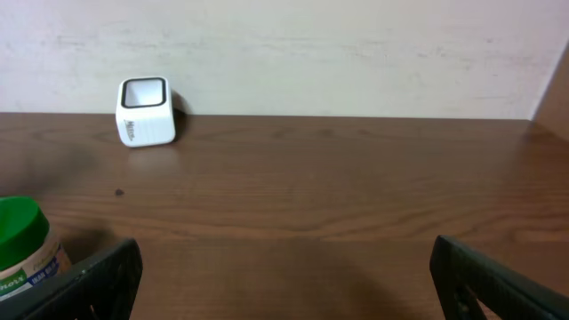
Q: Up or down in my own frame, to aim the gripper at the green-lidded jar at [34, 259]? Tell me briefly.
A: Go down.
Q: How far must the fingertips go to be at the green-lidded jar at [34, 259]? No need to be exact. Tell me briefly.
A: The green-lidded jar at [34, 259] is 22 cm away.
